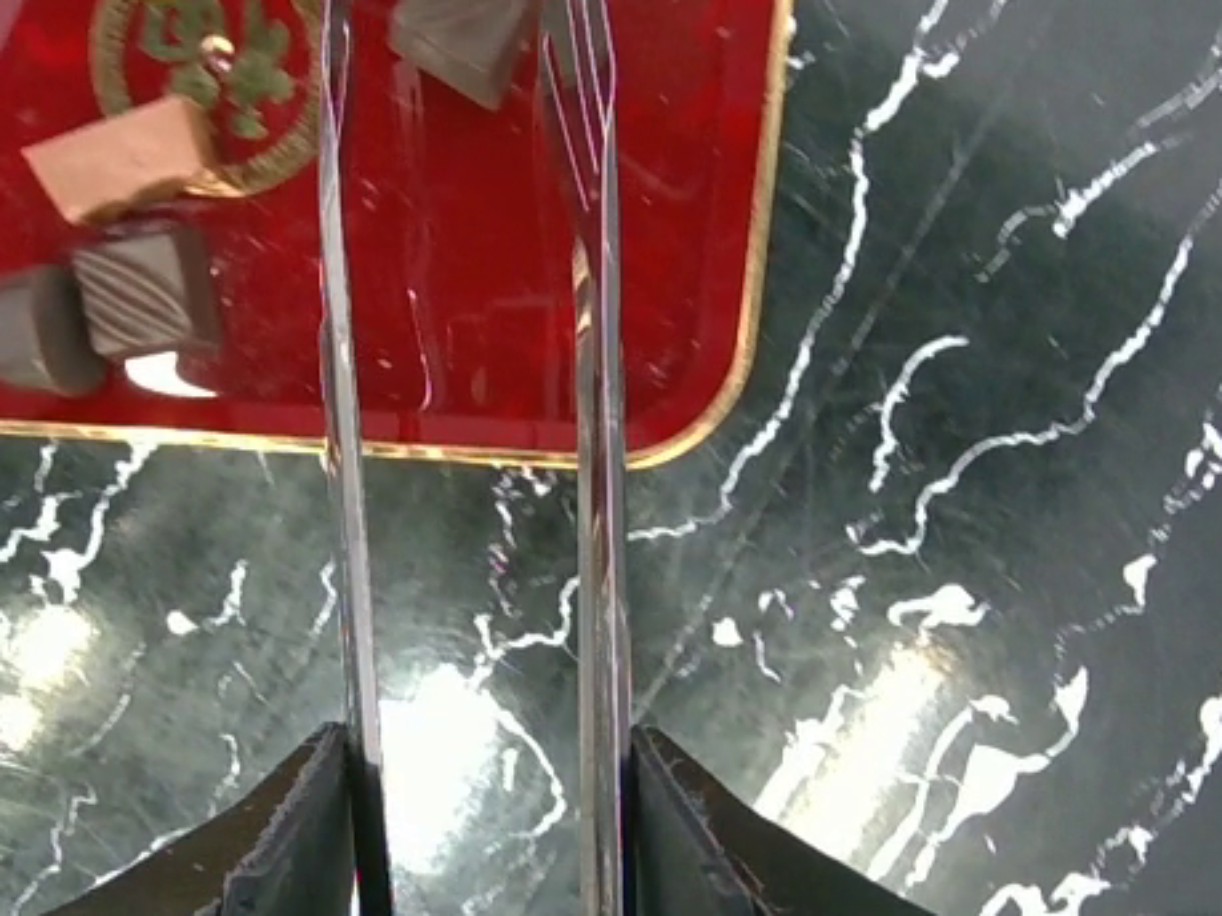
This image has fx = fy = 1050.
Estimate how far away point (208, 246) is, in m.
0.235
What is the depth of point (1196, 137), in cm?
23.2
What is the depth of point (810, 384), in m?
0.245
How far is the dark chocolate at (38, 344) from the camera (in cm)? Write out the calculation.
Actual size: about 2.6 cm
Edges: (12, 276), (57, 393)
Apparent size = sqrt((57 - 12)^2 + (393 - 276)^2) = 125 px
Distance from the camera = focal length * actual size / apparent size = 1050 * 2.6 / 125 = 21.8 cm
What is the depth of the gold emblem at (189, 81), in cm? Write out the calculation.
Actual size: about 4.9 cm
Edges: (94, 81), (315, 81)
Apparent size = 315 - 94 = 221 px
Distance from the camera = focal length * actual size / apparent size = 1050 * 4.9 / 221 = 23.3 cm
